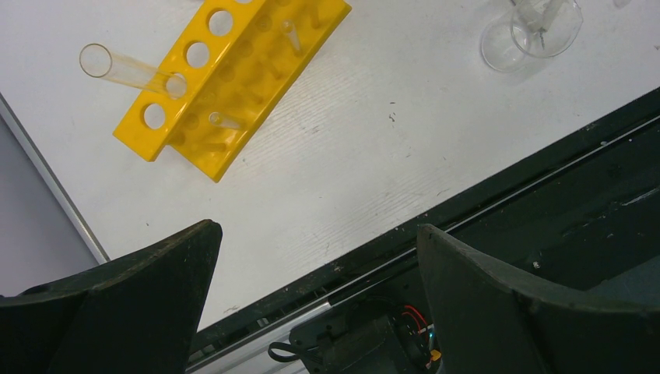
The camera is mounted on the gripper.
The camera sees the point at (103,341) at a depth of 7 cm.
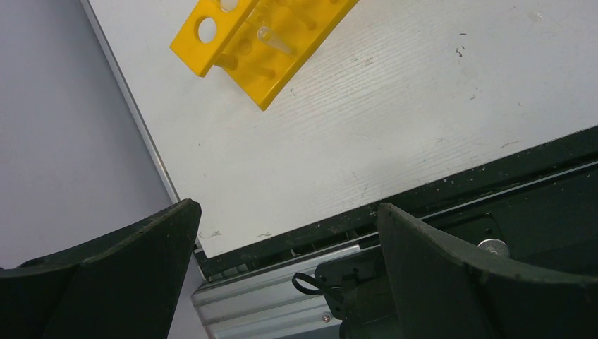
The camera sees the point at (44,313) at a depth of 6 cm.
